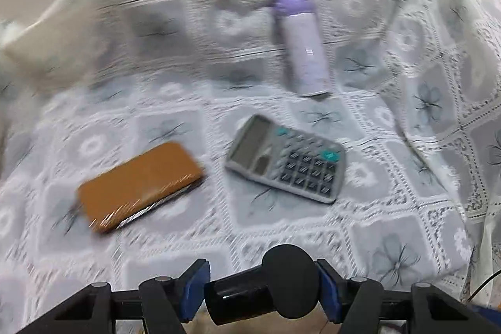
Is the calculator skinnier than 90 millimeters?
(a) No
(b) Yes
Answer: a
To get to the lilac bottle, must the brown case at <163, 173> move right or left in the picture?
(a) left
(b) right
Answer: b
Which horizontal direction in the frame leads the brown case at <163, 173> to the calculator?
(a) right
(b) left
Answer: a
